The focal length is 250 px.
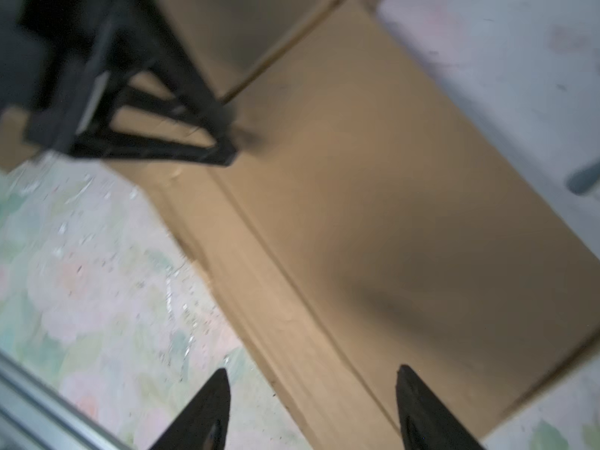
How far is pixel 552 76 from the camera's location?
0.694 ft

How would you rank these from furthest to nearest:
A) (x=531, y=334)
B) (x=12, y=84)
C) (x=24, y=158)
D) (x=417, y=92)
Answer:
(x=24, y=158)
(x=417, y=92)
(x=531, y=334)
(x=12, y=84)

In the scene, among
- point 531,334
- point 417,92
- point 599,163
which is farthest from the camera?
point 599,163

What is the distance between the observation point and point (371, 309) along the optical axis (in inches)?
6.43

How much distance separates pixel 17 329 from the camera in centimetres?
28.8

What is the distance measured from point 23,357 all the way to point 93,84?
343mm

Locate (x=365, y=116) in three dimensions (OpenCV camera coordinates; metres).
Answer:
(0.047, -0.071, 0.180)

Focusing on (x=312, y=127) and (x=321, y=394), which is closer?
(x=321, y=394)

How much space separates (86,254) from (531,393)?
0.40m

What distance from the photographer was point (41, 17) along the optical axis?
9.1cm

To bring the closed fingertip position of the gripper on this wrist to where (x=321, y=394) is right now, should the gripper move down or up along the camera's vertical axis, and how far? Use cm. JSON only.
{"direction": "down", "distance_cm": 5.0}

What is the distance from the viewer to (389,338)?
160 mm

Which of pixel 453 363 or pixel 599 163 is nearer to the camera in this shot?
pixel 453 363

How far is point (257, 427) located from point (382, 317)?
0.16 m

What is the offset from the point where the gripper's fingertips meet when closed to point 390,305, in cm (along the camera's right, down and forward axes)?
(5.7, -0.5, 7.0)

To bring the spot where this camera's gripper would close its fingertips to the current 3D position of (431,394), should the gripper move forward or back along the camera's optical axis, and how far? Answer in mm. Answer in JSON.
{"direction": "back", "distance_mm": 18}

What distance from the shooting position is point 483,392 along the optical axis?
14.8cm

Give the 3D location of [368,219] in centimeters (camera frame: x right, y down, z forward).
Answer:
(4.7, -0.3, 17.1)

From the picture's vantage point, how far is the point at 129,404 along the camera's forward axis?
0.835 feet

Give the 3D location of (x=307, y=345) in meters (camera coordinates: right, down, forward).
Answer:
(0.006, 0.076, 0.167)

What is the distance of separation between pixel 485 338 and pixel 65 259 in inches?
15.51

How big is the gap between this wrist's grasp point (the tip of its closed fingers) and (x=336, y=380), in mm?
84

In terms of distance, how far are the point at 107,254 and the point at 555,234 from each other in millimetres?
382

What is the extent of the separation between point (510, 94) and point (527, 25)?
5.9cm

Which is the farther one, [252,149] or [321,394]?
[252,149]

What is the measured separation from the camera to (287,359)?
0.17 meters

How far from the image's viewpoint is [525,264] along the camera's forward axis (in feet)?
0.50
